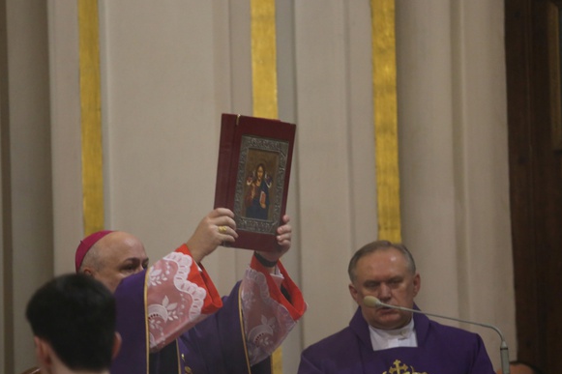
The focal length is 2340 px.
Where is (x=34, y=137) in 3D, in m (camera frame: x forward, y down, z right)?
(11.61, -0.25, -1.23)

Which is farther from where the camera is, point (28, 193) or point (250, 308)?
point (28, 193)

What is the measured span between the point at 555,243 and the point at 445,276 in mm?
687

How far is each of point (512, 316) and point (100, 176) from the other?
2460mm

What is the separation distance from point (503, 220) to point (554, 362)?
84cm

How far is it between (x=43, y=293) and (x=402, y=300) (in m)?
5.55

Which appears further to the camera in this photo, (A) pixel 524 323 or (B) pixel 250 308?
(A) pixel 524 323

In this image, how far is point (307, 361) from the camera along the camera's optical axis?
10232 mm

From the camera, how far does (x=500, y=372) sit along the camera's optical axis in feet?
37.0

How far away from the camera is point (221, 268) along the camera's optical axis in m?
11.2

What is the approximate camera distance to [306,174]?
11886mm

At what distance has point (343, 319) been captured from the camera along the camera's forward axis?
11.6m

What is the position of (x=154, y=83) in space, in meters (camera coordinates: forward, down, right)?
(11.35, -0.50, -0.62)

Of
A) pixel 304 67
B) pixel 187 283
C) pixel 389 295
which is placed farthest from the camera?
pixel 304 67

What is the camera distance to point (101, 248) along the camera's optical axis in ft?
29.6

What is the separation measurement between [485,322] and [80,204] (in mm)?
2274

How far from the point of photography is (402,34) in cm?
1260

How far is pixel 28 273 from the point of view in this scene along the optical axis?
1144cm

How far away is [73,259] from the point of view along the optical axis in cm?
1096

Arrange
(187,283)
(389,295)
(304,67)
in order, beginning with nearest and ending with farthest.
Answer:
(187,283), (389,295), (304,67)

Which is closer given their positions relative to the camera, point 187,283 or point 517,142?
point 187,283

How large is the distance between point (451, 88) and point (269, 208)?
427 centimetres

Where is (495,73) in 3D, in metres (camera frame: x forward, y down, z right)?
(12.62, -0.61, 1.16)
